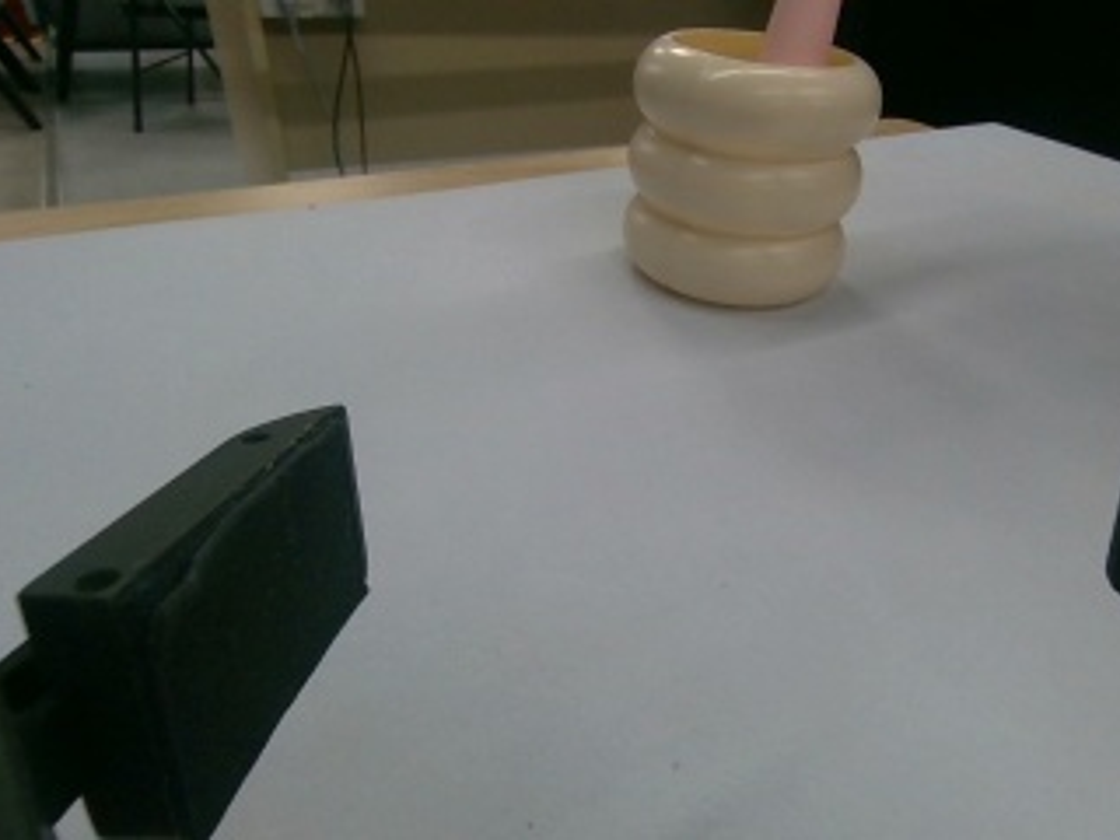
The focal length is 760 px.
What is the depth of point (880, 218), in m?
0.460
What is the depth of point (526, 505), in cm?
22.5
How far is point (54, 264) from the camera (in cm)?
31.7
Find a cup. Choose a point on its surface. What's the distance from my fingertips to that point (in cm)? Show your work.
Where the fingertips would meet: at (722, 434), depth: about 11.2 cm
Cup: at (754, 166), depth: about 30.0 cm
Ahead = object depth - fingertip depth = 30.0 - 11.2 = 18.8 cm
Right of the fingertips: about 2.9 cm
Down from the fingertips: about -10.3 cm
Total distance = sqrt(ahead^2 + right^2 + down^2) = sqrt(18.8^2 + 2.9^2 + (-10.3)^2) = 21.6 cm
